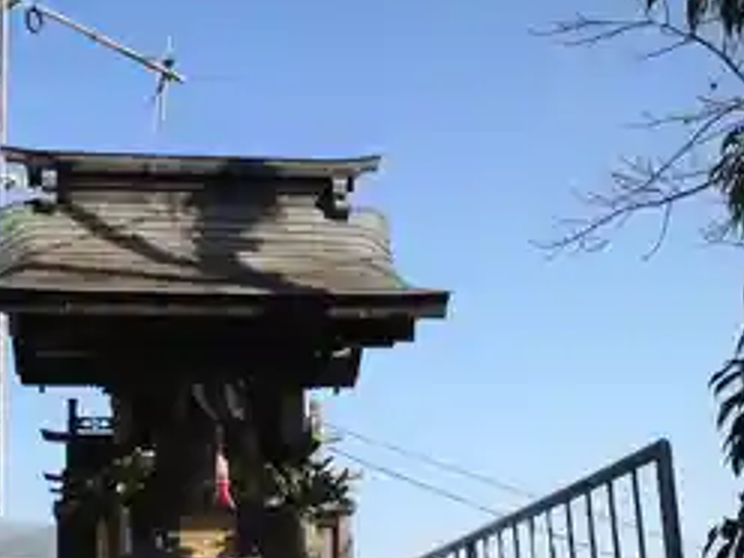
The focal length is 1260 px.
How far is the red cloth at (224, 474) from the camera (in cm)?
808.6
